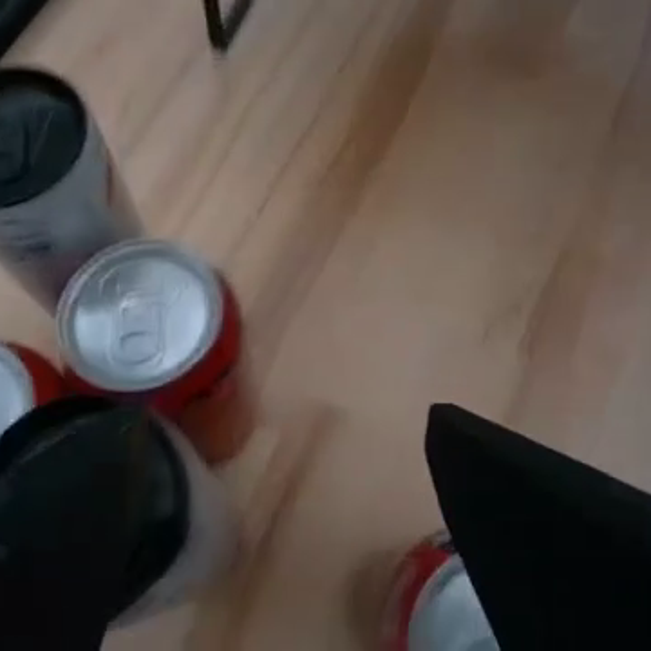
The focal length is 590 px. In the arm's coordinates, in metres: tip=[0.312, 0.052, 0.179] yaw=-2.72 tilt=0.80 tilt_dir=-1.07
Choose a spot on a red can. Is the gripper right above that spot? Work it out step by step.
Red can: at (149, 308)
Spot straight below the gripper: (293, 540)
Gap right in the picture: about -0.044 m
Gap up in the picture: about 0.057 m
Picture right, in the arm's axes = (cos(yaw), sin(yaw)) = (cos(-2.72), sin(-2.72)) = (-0.912, -0.409)
Picture up, in the arm's axes = (-sin(yaw), cos(yaw)) = (0.409, -0.912)
Move = gap right * picture right + gap up * picture up = -0.044 * (-0.912, -0.409) + 0.057 * (0.409, -0.912) = (0.063, -0.034) m
Target = tip + move = (0.312, 0.052) + (0.063, -0.034) = (0.375, 0.018) m
Length of the move = sqrt(0.063^2 + (-0.034)^2) = 0.072 m
Lined up (within 0.02 m)? 0.072 >= 0.02, so no
